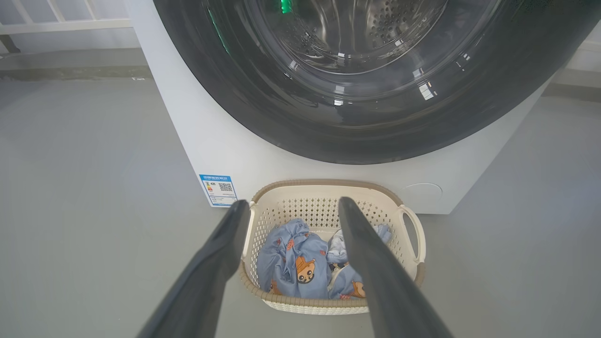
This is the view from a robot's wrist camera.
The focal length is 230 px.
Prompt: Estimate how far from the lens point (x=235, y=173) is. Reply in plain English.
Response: 18.8 inches or so.

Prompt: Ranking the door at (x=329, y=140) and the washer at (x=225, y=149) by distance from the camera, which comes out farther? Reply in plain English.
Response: I'd go with the washer.

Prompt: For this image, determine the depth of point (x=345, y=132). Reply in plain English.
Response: 14.0 inches, roughly.

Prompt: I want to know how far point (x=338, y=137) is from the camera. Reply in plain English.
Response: Its depth is about 14.2 inches.

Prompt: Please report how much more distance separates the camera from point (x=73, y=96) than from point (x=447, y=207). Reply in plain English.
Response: 16.3 inches farther.

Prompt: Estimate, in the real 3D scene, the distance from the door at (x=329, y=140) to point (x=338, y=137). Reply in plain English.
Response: Roughly 0.6 inches in a straight line.

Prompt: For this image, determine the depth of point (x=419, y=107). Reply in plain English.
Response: Roughly 12.9 inches.

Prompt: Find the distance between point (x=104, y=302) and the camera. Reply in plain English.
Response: Its depth is about 16.6 inches.

